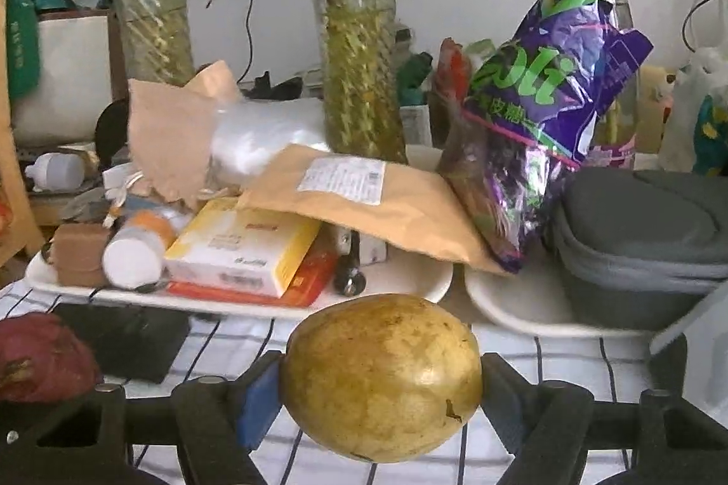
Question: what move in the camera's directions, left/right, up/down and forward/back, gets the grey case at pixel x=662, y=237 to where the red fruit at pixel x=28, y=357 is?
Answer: Left: 31.5 centimeters, down: 5.1 centimeters, back: 11.0 centimeters.

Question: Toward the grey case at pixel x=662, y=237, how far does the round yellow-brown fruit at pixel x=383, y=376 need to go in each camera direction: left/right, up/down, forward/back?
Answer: Right: 17.2 centimeters, up: 3.7 centimeters, forward: 14.6 centimeters.

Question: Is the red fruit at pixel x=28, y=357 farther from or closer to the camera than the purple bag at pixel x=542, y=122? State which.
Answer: Closer.

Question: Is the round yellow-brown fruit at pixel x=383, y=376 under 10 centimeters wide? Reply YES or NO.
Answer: YES.

